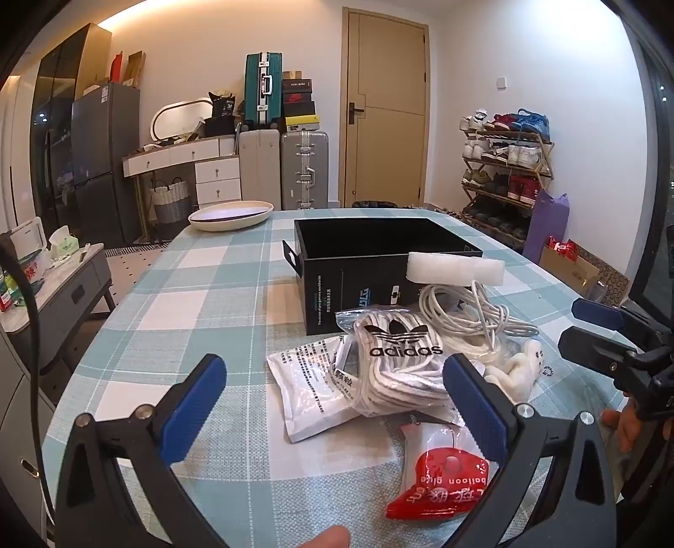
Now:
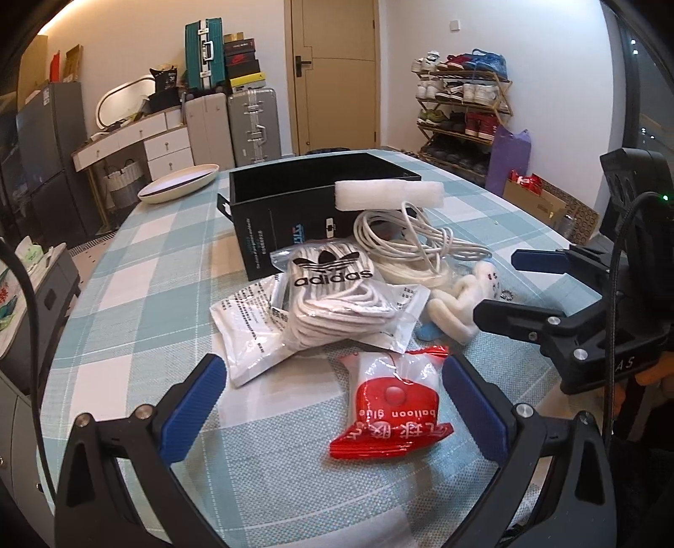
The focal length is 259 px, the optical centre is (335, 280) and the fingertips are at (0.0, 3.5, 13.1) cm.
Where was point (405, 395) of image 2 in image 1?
[461, 464]
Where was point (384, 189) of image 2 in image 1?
[456, 266]
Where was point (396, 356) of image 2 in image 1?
[455, 428]
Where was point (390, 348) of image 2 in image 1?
[451, 421]
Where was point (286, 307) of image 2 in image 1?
[352, 371]
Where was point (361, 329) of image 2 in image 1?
[429, 402]
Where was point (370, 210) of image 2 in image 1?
[438, 284]
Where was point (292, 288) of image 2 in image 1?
[366, 355]
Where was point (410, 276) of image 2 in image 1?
[468, 351]
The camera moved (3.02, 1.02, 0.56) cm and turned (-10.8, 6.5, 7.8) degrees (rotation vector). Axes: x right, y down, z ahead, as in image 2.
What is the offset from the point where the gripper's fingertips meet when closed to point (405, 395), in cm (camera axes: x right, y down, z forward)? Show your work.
Same point in image 1: (461, 464)
Lens distortion: too large to triangulate
Depth by eye ≈ 11.5 cm
Right of the camera ≈ 3.5 cm
Down from the camera ≈ 5.6 cm
Offset = (right, down, depth) − fingertips = (3.5, 5.6, 11.5) − (0.0, 3.5, 13.1) = (3.5, 2.1, -1.6) cm
Is that point where the fingertips would close? maybe
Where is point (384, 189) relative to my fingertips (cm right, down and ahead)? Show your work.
Same point in image 1: (456, 266)
Lens distortion: too large to triangulate
Depth by eye ≈ 18.5 cm
Right of the camera ≈ 3.7 cm
Down from the camera ≈ -6.9 cm
Offset = (right, down, depth) − fingertips = (3.7, -6.9, 18.5) − (0.0, 3.5, 13.1) = (3.7, -10.4, 5.4) cm
Is that point where the fingertips would close? no
